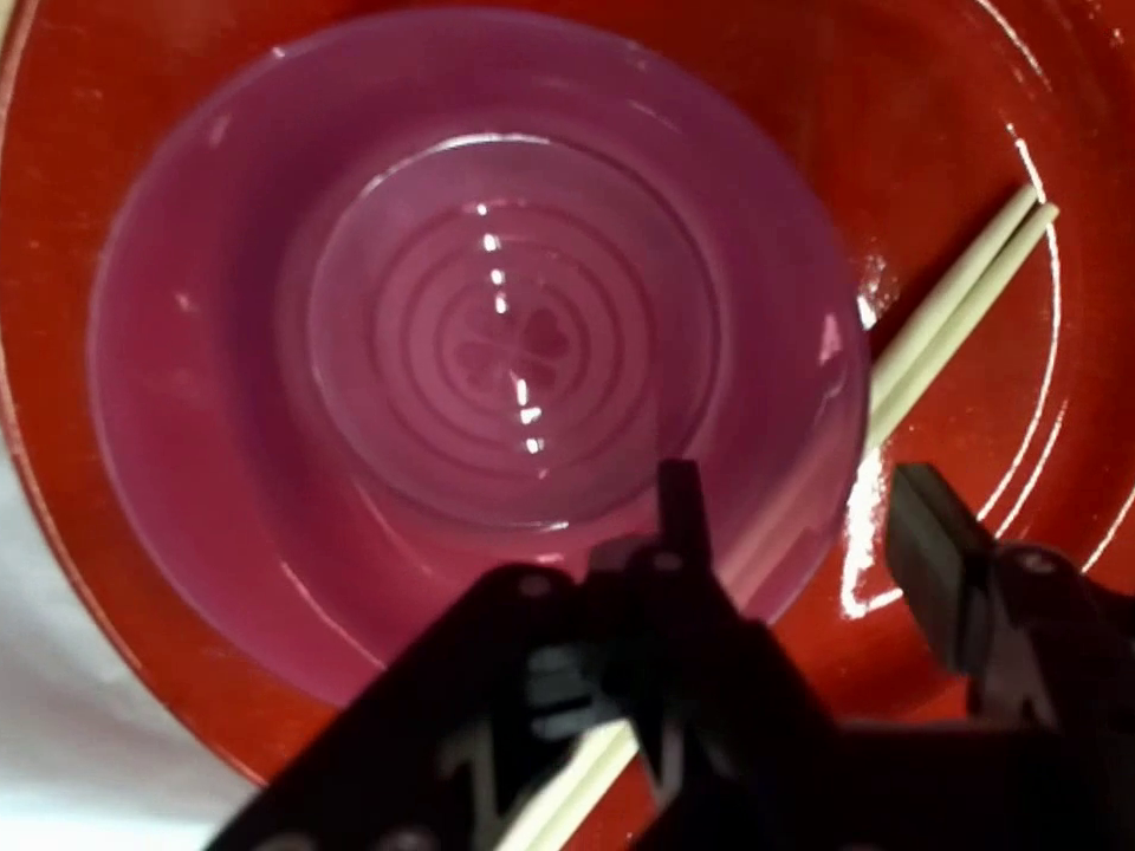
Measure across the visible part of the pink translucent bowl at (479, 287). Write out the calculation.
Actual size ≈ 14.3 cm
Opposite edges: (94, 411), (846, 263)
Size in the image = √((846 − 94)² + (411 − 263)²) = 766 px
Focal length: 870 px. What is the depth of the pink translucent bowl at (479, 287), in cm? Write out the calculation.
Depth = focal length × actual size ÷ size in the image = 870 × 14.3 ÷ 766 = 16.2 cm
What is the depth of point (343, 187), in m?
0.164
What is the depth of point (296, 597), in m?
0.180
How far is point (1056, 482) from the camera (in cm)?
18.7
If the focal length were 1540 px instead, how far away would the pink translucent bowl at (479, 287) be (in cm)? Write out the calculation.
Depth = focal length × actual size ÷ size in the image = 1540 × 14.3 ÷ 766 = 28.7 cm
